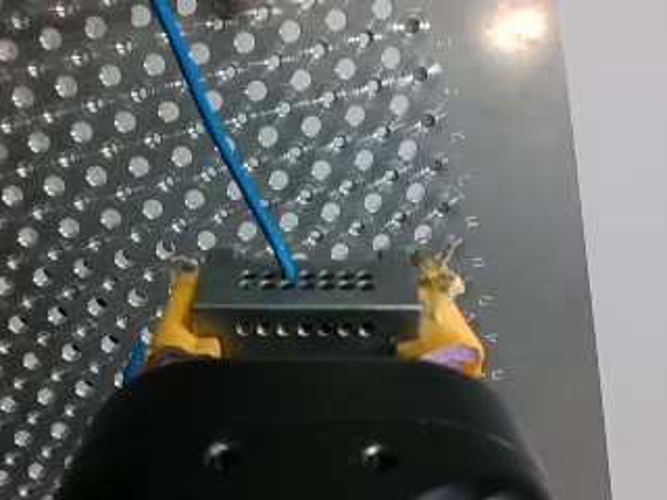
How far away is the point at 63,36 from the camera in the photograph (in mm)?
266

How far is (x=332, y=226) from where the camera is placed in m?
0.29

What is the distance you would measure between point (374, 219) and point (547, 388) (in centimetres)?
12.6

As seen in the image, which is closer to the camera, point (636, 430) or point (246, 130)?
point (246, 130)

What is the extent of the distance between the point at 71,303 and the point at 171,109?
10.7 cm

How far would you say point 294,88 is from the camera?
276 millimetres

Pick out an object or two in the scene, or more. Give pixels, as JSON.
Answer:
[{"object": "grey connector", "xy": [303, 311]}, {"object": "blue cable", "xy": [213, 130]}]

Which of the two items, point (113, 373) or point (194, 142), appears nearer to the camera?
point (194, 142)

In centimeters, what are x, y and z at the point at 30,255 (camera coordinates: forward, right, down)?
(29.1, -14.4, 0.2)

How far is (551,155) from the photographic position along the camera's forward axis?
29.0 centimetres

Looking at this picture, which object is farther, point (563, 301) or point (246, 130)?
point (563, 301)

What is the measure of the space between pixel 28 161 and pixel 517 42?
22.4 centimetres

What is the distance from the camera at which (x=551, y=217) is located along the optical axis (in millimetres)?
297

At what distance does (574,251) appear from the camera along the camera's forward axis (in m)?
0.30

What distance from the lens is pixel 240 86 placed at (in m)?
0.28

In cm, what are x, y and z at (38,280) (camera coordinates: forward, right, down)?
(29.5, -14.2, 1.5)

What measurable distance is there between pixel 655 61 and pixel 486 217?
0.334 ft

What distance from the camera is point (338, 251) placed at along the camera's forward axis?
0.977ft
